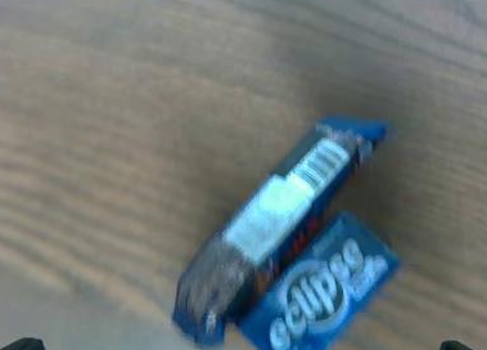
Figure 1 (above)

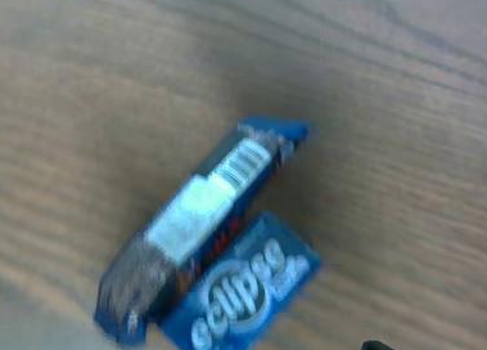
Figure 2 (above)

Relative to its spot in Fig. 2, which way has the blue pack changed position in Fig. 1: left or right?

right

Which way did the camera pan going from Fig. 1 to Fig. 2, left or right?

right

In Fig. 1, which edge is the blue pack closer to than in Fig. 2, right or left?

right

